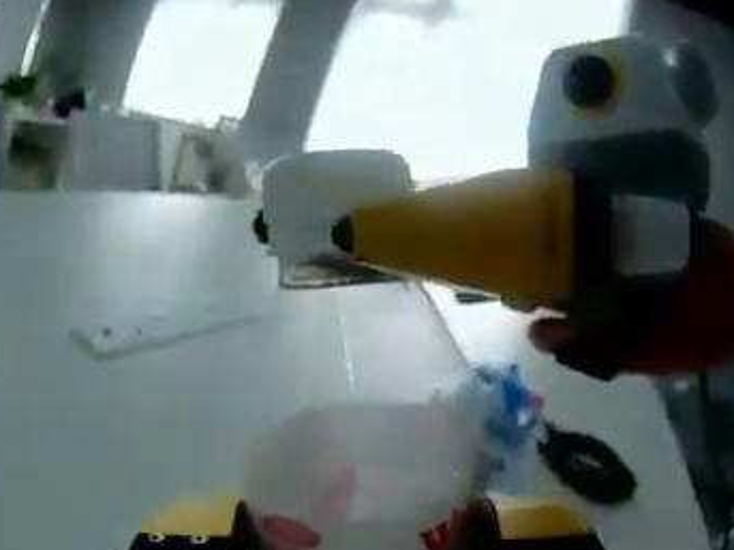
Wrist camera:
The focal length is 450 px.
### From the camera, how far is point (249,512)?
9.5 centimetres.

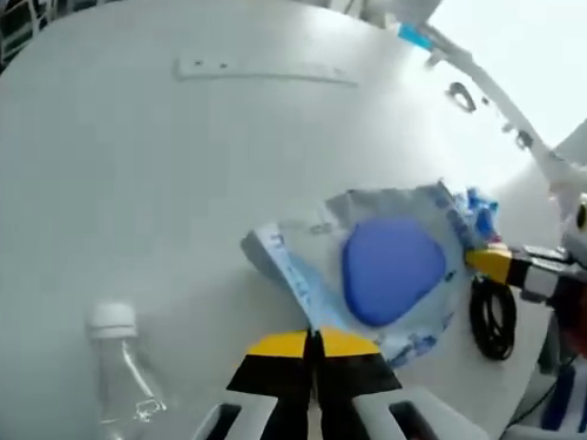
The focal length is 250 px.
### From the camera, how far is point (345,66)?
39.8 centimetres.

